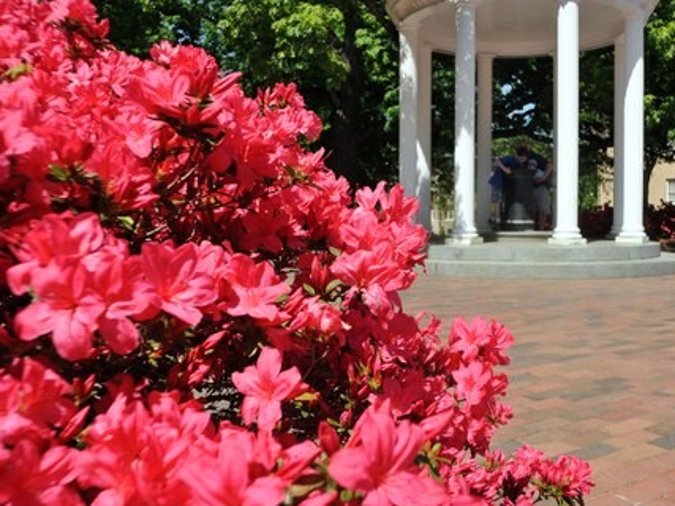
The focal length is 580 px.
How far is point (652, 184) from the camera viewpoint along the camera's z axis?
4279 centimetres

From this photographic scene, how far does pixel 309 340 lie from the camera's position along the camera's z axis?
4.20ft

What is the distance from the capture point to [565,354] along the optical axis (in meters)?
4.76

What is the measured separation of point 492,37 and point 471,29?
4.12 metres

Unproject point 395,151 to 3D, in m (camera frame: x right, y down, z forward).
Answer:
(1.85, -3.14, 17.80)

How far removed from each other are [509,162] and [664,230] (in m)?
6.89

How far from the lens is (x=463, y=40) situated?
437 inches

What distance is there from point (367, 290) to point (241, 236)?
345mm

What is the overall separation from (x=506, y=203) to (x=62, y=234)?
1704 cm

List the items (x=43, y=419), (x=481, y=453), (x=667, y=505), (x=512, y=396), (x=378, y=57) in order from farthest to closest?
1. (x=378, y=57)
2. (x=512, y=396)
3. (x=667, y=505)
4. (x=481, y=453)
5. (x=43, y=419)

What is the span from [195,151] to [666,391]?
3752mm

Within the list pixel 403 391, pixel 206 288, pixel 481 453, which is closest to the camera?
pixel 206 288

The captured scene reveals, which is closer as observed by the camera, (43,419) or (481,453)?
(43,419)

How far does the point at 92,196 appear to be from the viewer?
1.19m

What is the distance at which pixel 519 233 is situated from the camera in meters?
14.4

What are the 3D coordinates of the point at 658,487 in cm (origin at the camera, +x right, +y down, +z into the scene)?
(148, 108, 257)

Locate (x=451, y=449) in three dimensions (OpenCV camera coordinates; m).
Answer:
(0.28, 0.48, 1.39)

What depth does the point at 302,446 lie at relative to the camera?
2.73 ft

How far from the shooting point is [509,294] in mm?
7921

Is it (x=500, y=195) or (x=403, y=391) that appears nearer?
(x=403, y=391)

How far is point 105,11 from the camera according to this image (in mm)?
15957

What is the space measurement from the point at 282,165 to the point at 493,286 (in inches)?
304

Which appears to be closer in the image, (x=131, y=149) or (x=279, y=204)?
(x=131, y=149)
